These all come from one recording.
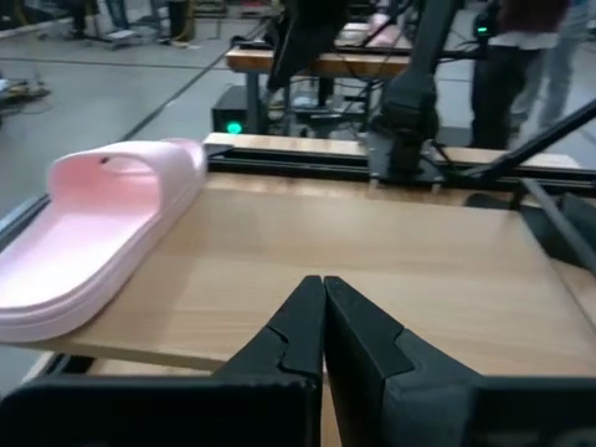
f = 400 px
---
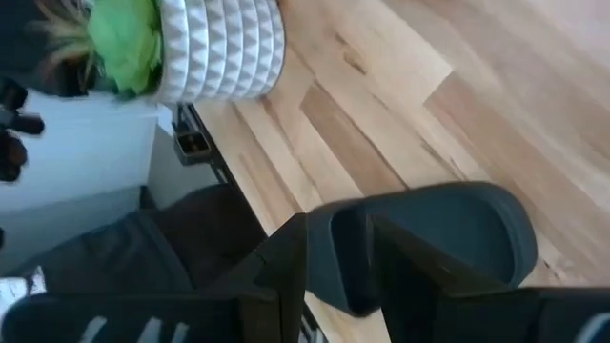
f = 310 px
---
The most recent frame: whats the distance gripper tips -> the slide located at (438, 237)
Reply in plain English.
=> About 150 mm from the slide located at (438, 237).
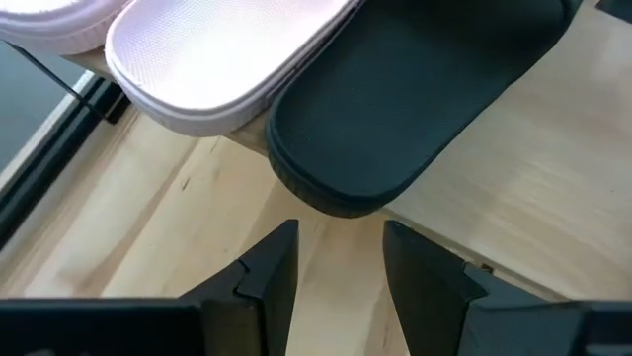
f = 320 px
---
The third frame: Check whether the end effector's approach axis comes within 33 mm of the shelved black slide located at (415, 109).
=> No.
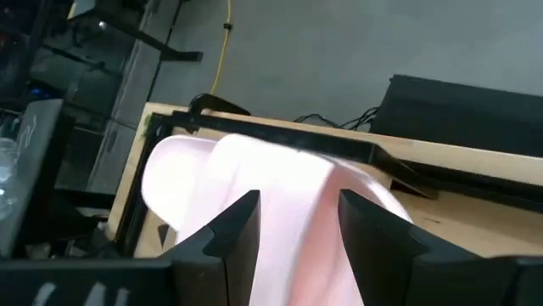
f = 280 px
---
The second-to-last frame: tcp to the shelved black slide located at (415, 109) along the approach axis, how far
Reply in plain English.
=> About 60 mm.
